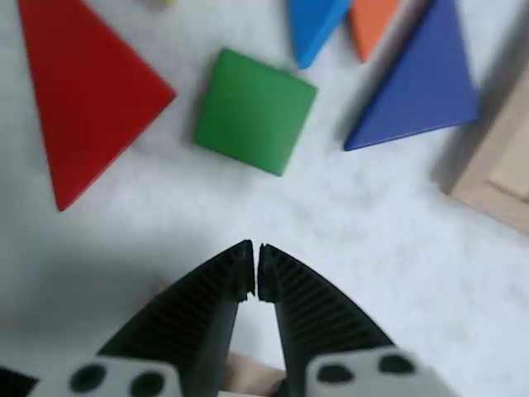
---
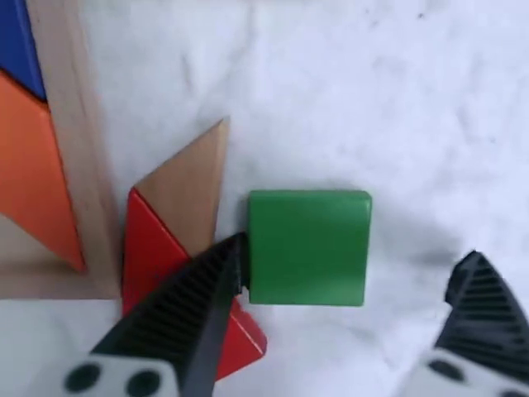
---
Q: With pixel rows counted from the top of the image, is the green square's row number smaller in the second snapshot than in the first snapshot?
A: No
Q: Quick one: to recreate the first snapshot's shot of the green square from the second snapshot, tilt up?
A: No
